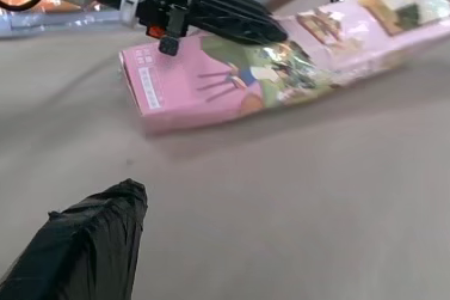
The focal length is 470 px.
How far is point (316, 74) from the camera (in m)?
0.353
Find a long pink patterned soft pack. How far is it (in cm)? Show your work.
Location: (219, 80)
Endpoints: (290, 17), (311, 100)
Apparent span = √((311 − 290)² + (100 − 17)²) = 86 px
True span ≈ 6.4 cm
Depth = focal length × true span ÷ apparent span = 470 × 6.4 ÷ 86 = 35.0 cm
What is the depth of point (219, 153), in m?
0.333
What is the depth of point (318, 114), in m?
0.369
